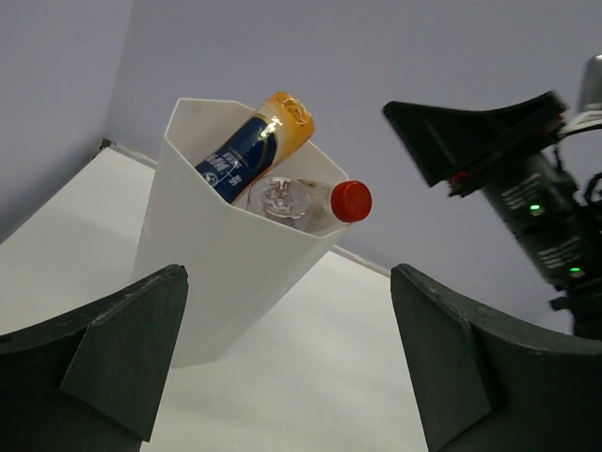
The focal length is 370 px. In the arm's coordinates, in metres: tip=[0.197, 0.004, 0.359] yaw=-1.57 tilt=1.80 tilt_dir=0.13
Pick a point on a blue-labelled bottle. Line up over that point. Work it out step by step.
Blue-labelled bottle: at (280, 126)
Where the gripper would land: below the image
Error right in the image ≈ 0.004 m
Error up in the image ≈ 0.276 m
Image right, in the arm's axes = (cos(yaw), sin(yaw)) = (cos(-1.57), sin(-1.57)) = (0.001, -1.000)
Image up, in the arm's axes = (-sin(yaw), cos(yaw)) = (1.000, 0.001)
Move = error right × image right + error up × image up = 0.004 × (0.001, -1.000) + 0.276 × (1.000, 0.001) = (0.276, -0.004) m
Target = tip + move = (0.197, 0.004) + (0.276, -0.004) = (0.473, 0.000) m
Distance to move = √(0.276² + (-0.004)²) = 0.276 m
Lined up before moving (within 0.02 m)? 0.276 ≥ 0.02, so no
